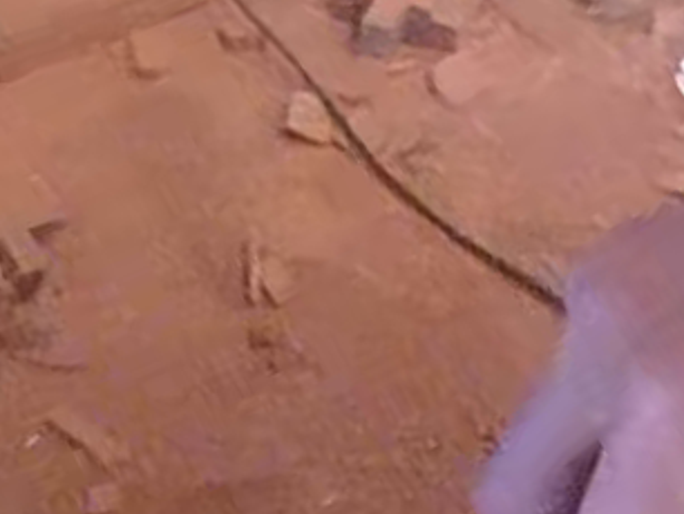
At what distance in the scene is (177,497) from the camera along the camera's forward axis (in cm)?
108.0

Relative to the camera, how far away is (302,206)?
4.051 feet

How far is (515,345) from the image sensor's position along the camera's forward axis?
3.815ft

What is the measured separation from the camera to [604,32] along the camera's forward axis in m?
1.368

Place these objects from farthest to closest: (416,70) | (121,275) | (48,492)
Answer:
(416,70)
(121,275)
(48,492)

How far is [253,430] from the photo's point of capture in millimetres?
1122

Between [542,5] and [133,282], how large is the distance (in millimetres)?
517

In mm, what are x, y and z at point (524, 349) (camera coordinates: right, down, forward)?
(154, 78, 1160)

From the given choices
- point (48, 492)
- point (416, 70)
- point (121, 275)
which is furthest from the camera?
point (416, 70)

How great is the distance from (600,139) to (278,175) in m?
0.301

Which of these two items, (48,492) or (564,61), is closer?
(48,492)

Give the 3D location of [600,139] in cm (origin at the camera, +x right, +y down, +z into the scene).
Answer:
(24.0, -10.9, 127.4)

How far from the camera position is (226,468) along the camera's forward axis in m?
1.102

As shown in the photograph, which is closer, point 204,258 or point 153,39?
point 204,258

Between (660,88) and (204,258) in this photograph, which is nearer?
(204,258)

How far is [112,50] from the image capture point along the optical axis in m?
1.317

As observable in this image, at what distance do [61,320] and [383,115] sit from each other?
1.208 ft

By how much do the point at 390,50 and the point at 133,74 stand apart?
0.252m

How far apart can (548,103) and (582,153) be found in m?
0.066

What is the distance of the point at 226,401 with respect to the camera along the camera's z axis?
113.8 cm

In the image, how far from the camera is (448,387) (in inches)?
44.89

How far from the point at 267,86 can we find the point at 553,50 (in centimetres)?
28.6

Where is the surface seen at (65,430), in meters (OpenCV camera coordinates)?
(-0.223, 0.140, 1.089)
